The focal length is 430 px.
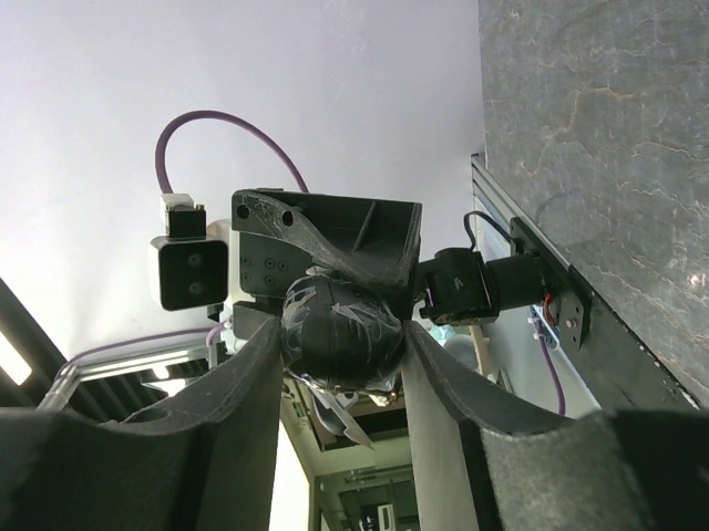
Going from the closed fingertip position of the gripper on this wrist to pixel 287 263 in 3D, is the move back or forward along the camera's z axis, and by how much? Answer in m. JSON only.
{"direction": "forward", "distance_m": 0.092}

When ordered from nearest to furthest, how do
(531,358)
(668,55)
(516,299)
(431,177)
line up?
1. (668,55)
2. (516,299)
3. (531,358)
4. (431,177)

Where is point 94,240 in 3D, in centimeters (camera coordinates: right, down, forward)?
(-48.1, -4.8, 80.2)

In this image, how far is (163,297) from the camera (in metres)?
0.250

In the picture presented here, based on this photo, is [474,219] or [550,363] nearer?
[550,363]

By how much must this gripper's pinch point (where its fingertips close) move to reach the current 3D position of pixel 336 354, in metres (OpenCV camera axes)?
(-0.003, 0.005, -0.021)

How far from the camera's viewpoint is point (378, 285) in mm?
153

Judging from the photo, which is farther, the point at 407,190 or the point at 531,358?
the point at 407,190

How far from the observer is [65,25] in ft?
2.022

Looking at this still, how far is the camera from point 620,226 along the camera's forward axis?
345mm

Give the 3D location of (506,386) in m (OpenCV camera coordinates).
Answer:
(0.286, 0.223, 0.799)

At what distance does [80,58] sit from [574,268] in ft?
2.410

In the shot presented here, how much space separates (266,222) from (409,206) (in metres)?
0.072

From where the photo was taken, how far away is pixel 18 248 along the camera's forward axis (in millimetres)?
802

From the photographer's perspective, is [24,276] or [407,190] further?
[24,276]

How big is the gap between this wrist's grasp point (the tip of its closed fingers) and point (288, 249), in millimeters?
101

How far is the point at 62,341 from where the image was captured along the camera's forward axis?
92.6cm

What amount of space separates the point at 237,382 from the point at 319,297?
5.8cm

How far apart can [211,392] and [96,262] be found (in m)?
0.878

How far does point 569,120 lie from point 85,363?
101.6 centimetres

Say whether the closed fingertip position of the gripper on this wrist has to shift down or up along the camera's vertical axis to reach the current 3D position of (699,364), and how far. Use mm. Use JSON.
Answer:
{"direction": "down", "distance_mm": 45}

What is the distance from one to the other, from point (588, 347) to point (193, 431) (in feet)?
1.580

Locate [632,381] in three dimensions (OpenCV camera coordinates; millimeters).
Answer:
(241, 99, 370)

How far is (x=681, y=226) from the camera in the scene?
0.275 metres

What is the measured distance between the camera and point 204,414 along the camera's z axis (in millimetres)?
73

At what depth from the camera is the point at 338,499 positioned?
16.849ft

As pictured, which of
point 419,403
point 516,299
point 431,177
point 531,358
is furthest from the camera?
point 431,177
